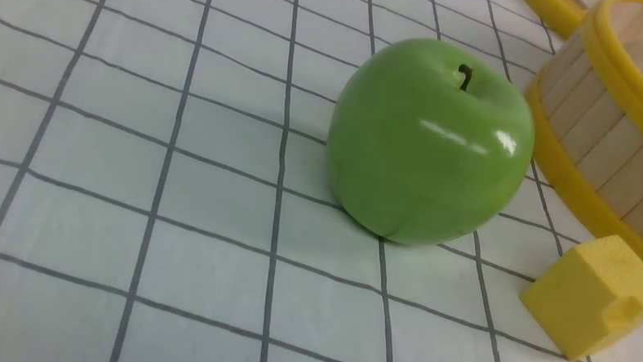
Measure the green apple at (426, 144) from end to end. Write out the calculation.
True size ≈ 8.0 cm
Edges: (378, 233), (475, 57)
Size in pixels = √((475 - 378)² + (233 - 57)²) = 201 px
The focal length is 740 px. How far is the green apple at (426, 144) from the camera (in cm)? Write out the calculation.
Distance = focal length × true size / size in pixels = 740 × 8.0 / 201 = 29.5 cm
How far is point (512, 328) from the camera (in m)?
0.31
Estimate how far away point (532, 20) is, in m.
0.54
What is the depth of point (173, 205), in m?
0.28
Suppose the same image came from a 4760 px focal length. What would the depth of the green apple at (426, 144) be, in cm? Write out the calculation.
Distance = focal length × true size / size in pixels = 4760 × 8.0 / 201 = 189.5 cm
